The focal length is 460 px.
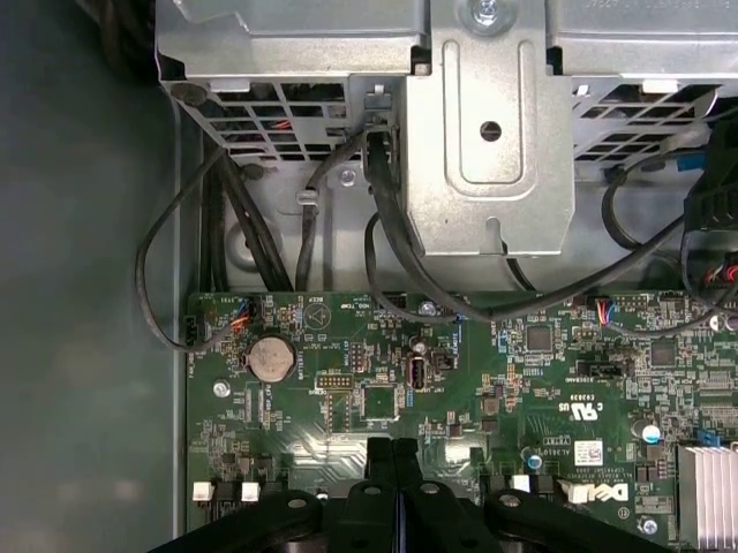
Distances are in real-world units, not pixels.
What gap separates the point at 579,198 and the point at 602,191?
0.041 ft

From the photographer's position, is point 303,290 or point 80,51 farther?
point 303,290

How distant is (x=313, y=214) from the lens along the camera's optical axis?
0.226m

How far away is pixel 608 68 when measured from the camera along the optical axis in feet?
0.441

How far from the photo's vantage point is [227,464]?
208mm

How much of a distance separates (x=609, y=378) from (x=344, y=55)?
176 mm

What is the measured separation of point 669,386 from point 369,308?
143 millimetres

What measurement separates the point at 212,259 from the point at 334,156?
7.9cm

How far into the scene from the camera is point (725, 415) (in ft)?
0.687

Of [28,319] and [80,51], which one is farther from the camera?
[80,51]

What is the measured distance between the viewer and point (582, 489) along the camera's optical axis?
18.8 centimetres

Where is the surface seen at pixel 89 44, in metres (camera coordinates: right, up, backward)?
(-0.086, 0.074, -0.140)

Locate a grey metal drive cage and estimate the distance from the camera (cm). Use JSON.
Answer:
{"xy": [484, 138], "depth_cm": 13.2}

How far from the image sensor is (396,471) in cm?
12.7

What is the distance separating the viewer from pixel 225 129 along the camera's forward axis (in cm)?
17.7

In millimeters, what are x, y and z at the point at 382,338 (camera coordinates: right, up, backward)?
(7, -26, -210)

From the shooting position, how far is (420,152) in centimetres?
13.0

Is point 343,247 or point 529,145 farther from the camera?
point 343,247
